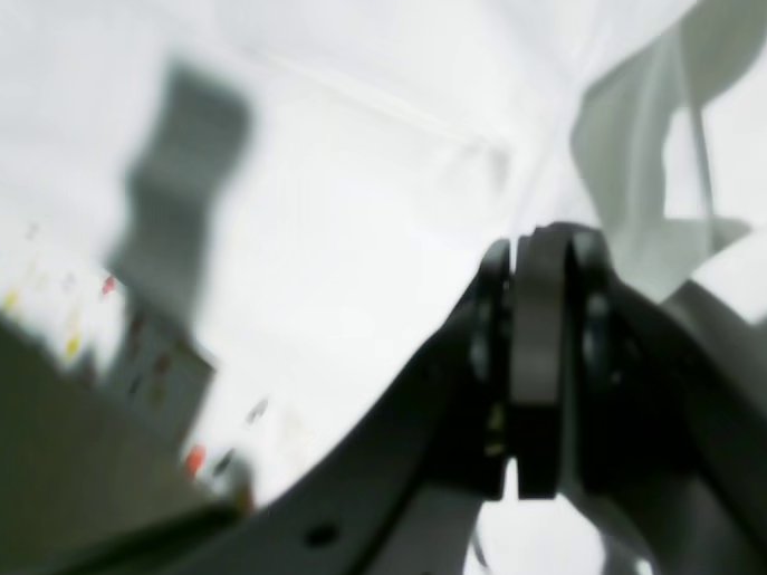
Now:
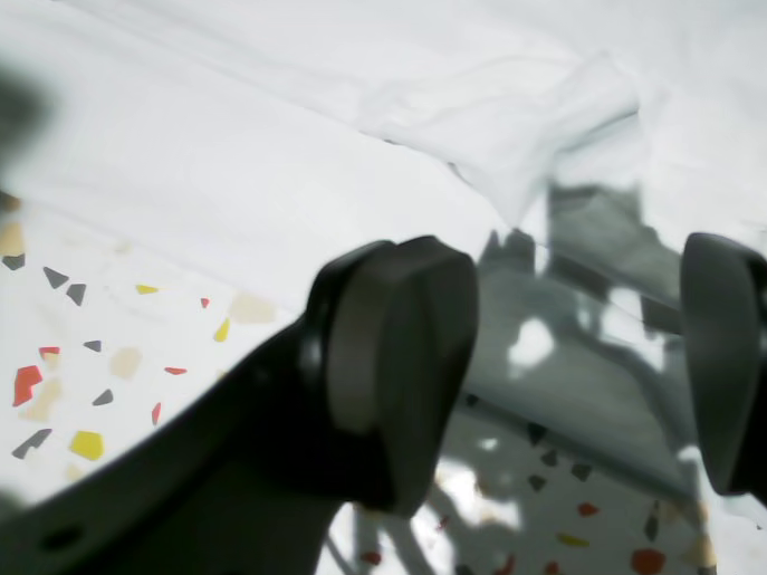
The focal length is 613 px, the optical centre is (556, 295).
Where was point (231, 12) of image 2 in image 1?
[412, 4]
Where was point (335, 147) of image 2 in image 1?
[505, 135]
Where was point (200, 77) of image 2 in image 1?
[384, 73]
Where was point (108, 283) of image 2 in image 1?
[307, 276]
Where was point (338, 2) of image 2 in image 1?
out of view
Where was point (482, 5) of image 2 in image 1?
out of view
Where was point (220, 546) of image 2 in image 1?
on the gripper
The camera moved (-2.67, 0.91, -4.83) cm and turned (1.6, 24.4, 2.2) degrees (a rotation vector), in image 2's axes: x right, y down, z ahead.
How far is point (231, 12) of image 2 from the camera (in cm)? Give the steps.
Match in image 1: (412, 4)
Lens distortion: small
Corrected for the turn = (412, 4) rotated by (-1.6, -24.4, -2.2) degrees = (74, -27)
Shift in x = 74 - 231 = -157 px
Pixels from centre = 74 - 556 = -482 px
Depth = (focal length * move right - pixels from centre * move ahead) / shift = (613 * (-2.67) - (-482) * (-4.83)) / (-157) = (-1636.71 - 2328.06) / (-157) = -3964.77 / (-157) = 25.3 cm
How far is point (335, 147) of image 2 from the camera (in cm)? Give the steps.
Match in image 1: (505, 135)
Lens distortion: small
Corrected for the turn = (505, 135) rotated by (-1.6, -24.4, -2.2) degrees = (208, 140)
Shift in x = 208 - 335 = -127 px
Pixels from centre = 208 - 556 = -348 px
Depth = (focal length * move right - pixels from centre * move ahead) / shift = (613 * (-2.67) - (-348) * (-4.83)) / (-127) = (-1636.71 - 1680.84) / (-127) = -3317.55 / (-127) = 26.1 cm
